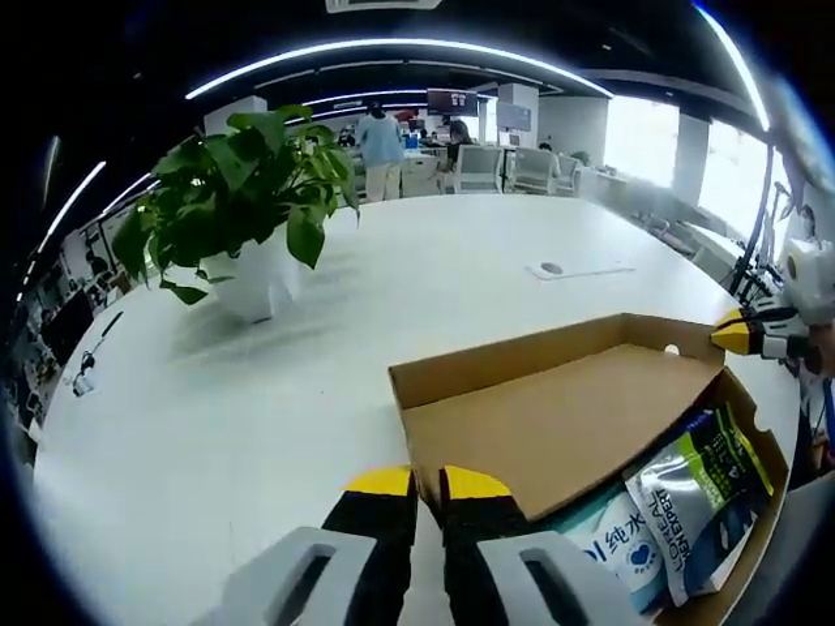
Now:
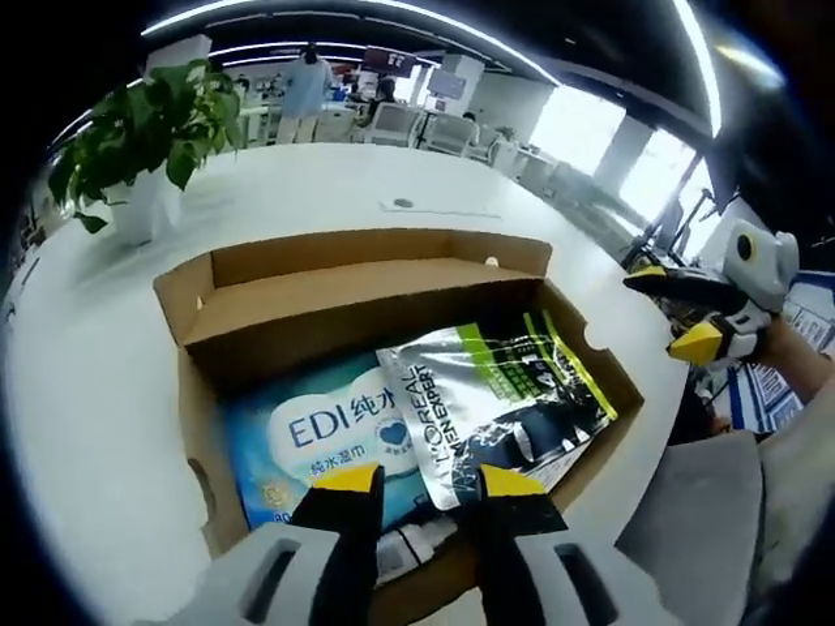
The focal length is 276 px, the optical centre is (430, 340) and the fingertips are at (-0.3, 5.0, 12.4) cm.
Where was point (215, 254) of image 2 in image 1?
[396, 371]
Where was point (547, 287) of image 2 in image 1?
[727, 376]
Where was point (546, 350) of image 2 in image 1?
[731, 442]
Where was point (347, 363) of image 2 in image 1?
[596, 499]
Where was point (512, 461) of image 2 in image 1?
[716, 554]
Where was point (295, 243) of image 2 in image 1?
[491, 351]
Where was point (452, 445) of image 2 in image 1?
[684, 554]
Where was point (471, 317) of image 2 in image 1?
[683, 426]
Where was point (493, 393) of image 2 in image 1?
[707, 499]
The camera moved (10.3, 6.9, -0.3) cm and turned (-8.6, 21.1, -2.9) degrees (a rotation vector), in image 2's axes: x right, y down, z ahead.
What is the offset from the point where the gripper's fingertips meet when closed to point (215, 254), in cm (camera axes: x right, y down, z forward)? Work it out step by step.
Match in image 1: (396, 371)
Lens distortion: too large to triangulate
Depth by eye ≈ 19.8 cm
Right of the camera ≈ -20.8 cm
Down from the camera ≈ -8.3 cm
Offset = (right, down, depth) − fingertips = (-20.8, -8.3, 19.8) − (-0.3, 5.0, 12.4) = (-20.5, -13.3, 7.4) cm
Between the fingers? no
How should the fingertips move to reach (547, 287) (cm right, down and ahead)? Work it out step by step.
Match in image 1: (727, 376)
Lens distortion: too large to triangulate
Depth by eye ≈ 24.2 cm
Right of the camera ≈ 11.2 cm
Down from the camera ≈ -5.0 cm
Offset = (right, down, depth) − fingertips = (11.2, -5.0, 24.2) − (-0.3, 5.0, 12.4) = (11.5, -10.0, 11.8) cm
Between the fingers? no
